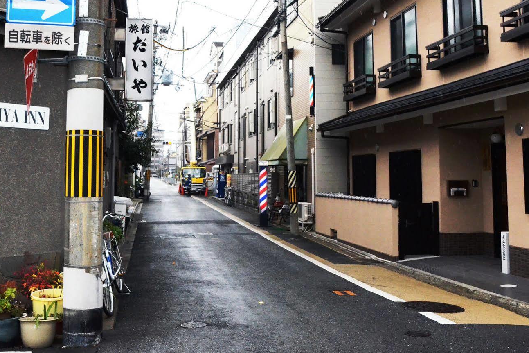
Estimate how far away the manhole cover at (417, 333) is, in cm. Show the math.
Opposite edges: (404, 332), (430, 334)
True size ≈ 34.3 cm
Size in pixels = √((430 − 404)² + (334 − 332)²) = 26 px
Focal length ≈ 600 px
Depth = focal length × true size / size in pixels = 600 × 34.3 / 26 = 791.5 cm
